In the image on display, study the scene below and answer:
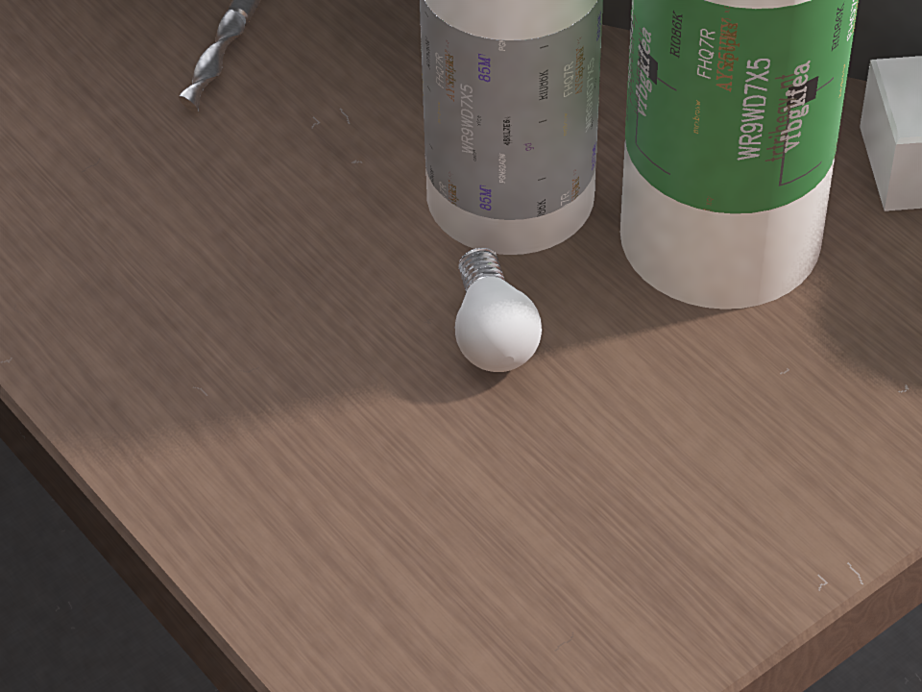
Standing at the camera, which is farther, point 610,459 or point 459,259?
point 459,259

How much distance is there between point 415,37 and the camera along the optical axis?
2.511 ft

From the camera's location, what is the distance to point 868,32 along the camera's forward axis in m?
0.734

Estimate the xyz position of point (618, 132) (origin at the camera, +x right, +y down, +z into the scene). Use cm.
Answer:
(4.9, -6.6, 73.6)

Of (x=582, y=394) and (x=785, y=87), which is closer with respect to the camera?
(x=785, y=87)

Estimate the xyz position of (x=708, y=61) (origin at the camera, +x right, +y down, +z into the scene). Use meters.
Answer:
(0.065, -0.074, 0.617)

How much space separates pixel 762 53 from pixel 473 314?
11.1 cm

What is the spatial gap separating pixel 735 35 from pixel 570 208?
105mm

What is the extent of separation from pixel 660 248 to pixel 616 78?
93mm

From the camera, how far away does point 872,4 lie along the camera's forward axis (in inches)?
28.57

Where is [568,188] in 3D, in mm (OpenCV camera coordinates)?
(31, -46, 690)

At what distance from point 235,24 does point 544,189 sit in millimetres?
138

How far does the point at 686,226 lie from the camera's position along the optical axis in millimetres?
666

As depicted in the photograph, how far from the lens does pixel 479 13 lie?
633 mm

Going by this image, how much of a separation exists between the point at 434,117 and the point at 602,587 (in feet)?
0.481

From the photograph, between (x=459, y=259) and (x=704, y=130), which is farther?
(x=459, y=259)

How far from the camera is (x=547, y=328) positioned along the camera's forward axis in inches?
26.91

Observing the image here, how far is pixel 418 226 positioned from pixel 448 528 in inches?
4.43

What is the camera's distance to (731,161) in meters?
0.642

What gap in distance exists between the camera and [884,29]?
0.731 meters

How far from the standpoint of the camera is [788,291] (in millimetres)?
691
